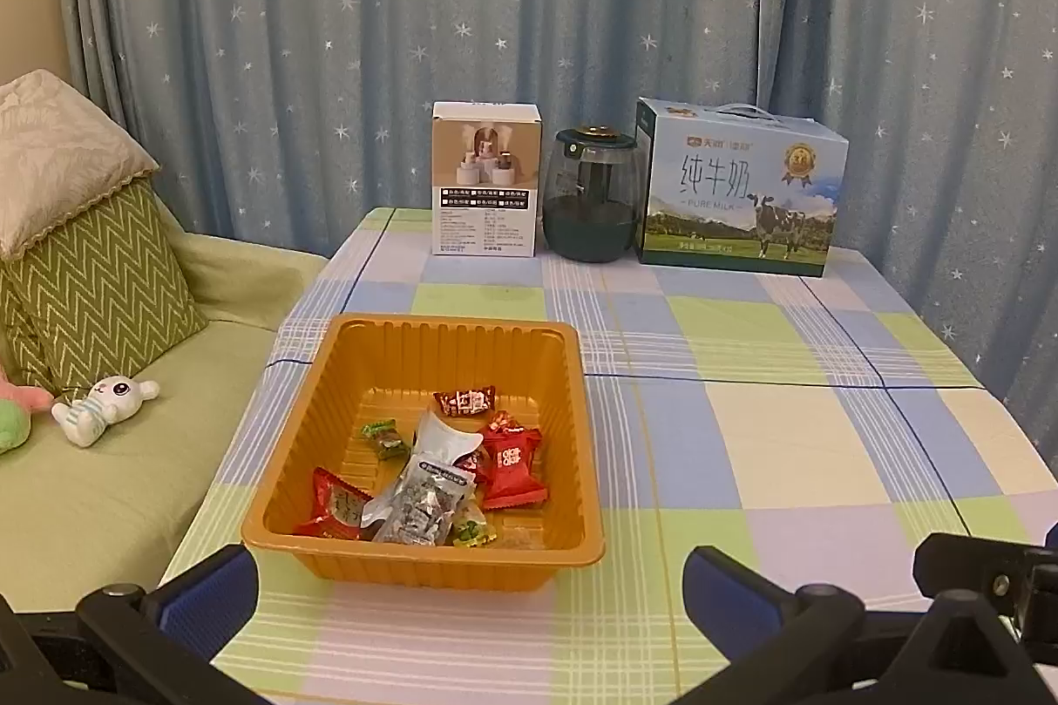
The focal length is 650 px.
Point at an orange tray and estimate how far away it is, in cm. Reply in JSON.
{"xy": [349, 364], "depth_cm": 56.5}
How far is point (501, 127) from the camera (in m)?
0.744
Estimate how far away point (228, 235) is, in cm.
146.6
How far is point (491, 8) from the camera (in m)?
0.966
